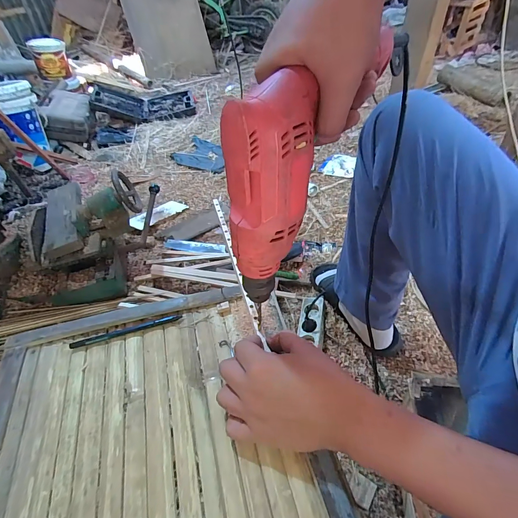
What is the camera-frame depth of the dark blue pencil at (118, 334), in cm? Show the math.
Edge pixels: (68, 346), (181, 316)
Physical size across the line of sight ≈ 14.9 cm
Size in the image = √((181 − 68)² + (346 − 316)²) = 117 px
Focal length ≈ 320 px
Depth = focal length × physical size ÷ size in the image = 320 × 14.9 ÷ 117 = 40.8 cm
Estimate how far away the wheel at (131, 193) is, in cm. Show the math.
Edge pixels: (114, 168), (136, 213)
Physical size across the line of sight ≈ 12.6 cm
Size in the image = √((136 − 114)² + (213 − 168)²) = 50 px
Depth = focal length × physical size ÷ size in the image = 320 × 12.6 ÷ 50 = 80.6 cm
